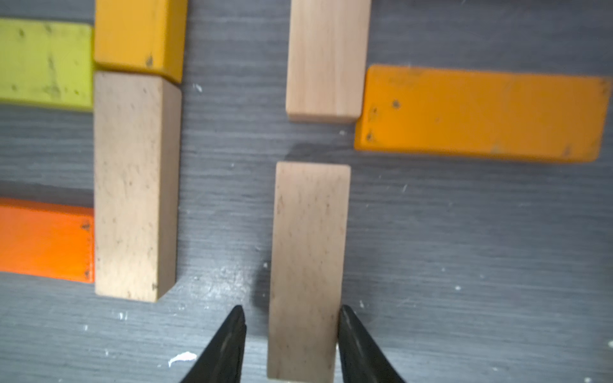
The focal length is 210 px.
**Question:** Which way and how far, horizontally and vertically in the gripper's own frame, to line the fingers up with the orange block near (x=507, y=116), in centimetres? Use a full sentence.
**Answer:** The gripper should go 7.8 centimetres to the right and 7.6 centimetres up.

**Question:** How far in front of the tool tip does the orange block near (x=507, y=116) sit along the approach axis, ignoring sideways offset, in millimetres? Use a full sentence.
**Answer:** Along where the gripper points, the separation between its tips and the orange block near (x=507, y=116) is 21 millimetres.

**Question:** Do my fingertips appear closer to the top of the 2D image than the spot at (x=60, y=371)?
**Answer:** Yes.

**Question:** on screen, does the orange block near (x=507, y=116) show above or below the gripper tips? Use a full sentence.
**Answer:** The orange block near (x=507, y=116) appears above the gripper tips in the image.

